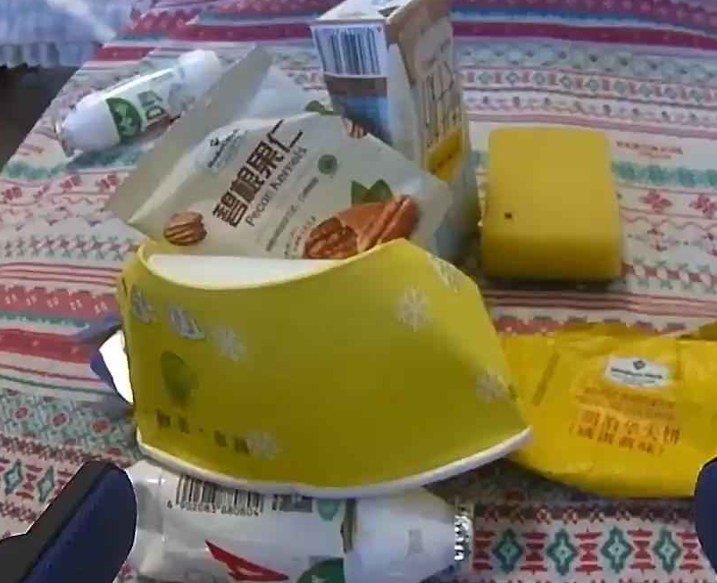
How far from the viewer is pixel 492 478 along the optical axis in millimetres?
206

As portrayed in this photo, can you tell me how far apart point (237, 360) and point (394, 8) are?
0.13 m

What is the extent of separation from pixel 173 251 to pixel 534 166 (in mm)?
169

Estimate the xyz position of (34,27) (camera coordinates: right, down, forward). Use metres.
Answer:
(-0.414, -0.320, 0.655)

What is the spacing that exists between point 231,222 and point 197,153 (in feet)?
0.09

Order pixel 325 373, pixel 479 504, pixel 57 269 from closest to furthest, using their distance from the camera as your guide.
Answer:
pixel 325 373 → pixel 479 504 → pixel 57 269

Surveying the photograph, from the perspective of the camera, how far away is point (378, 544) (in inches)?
6.45

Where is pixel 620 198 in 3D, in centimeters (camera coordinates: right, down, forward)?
(13.2, -4.6, 29.4)

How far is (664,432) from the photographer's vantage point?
7.41 inches

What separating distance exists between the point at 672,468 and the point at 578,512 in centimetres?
3.5

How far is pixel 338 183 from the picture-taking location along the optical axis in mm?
206

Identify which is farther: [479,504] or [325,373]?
[479,504]

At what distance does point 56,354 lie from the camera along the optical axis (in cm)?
25.9

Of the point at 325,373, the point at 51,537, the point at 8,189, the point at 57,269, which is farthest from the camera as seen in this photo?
the point at 8,189

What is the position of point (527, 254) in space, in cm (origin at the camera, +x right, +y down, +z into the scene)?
(7.0, -1.5, 25.1)

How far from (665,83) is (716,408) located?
0.26 m

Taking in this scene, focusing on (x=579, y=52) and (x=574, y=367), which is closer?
(x=574, y=367)

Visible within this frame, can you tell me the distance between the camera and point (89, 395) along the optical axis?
0.794 ft

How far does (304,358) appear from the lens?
0.15 meters

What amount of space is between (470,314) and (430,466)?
0.140ft

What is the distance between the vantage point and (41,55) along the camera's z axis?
2.274 ft

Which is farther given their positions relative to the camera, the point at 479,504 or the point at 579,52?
the point at 579,52

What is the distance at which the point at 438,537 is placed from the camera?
0.17 m
